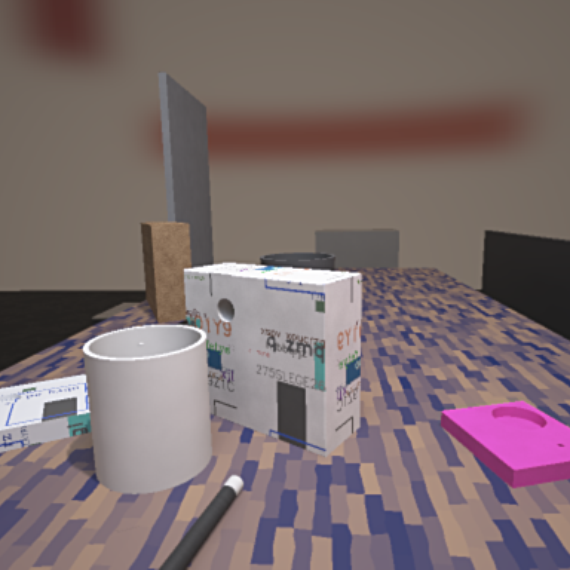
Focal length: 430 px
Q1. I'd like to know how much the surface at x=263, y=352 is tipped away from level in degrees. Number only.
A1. 90

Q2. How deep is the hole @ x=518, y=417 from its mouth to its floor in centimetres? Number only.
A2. 1

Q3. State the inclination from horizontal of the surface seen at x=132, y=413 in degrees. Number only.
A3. 90

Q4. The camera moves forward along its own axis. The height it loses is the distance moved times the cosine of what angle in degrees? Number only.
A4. 80

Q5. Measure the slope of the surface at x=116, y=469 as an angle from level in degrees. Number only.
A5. 90

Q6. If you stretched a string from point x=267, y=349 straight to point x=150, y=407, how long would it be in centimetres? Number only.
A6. 10

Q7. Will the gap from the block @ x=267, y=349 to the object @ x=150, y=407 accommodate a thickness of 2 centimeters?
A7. Yes

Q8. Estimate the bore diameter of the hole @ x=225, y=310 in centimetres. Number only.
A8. 2

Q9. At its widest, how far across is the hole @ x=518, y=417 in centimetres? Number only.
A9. 4

